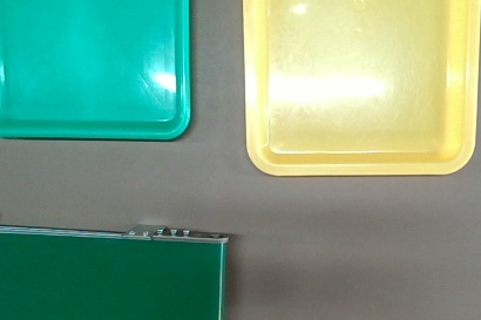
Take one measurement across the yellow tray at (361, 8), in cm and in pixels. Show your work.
Real span ≈ 26.4 cm
Edges: (245, 45), (478, 45)
Span in pixels = 478 − 245 = 233 px
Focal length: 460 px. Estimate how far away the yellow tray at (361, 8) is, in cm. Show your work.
Distance = focal length × real span / span in pixels = 460 × 26.4 / 233 = 52.1 cm
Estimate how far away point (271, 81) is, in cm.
53.7
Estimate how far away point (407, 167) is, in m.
0.531
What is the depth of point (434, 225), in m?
0.561
